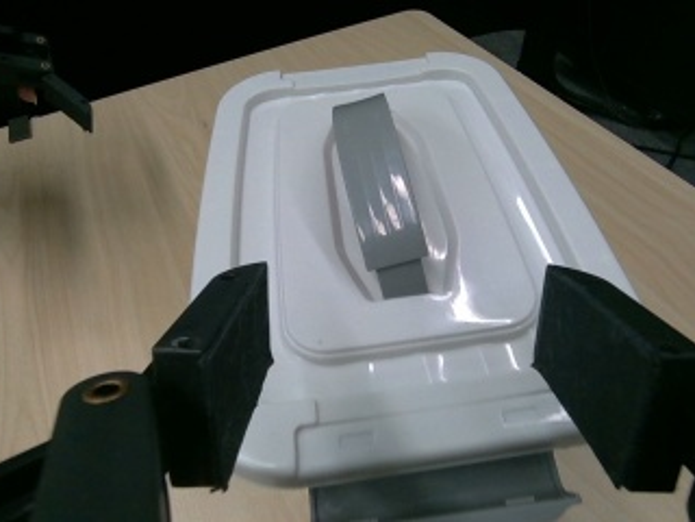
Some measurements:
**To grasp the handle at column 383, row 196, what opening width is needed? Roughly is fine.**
1 inch

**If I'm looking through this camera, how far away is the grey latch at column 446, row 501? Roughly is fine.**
6 inches

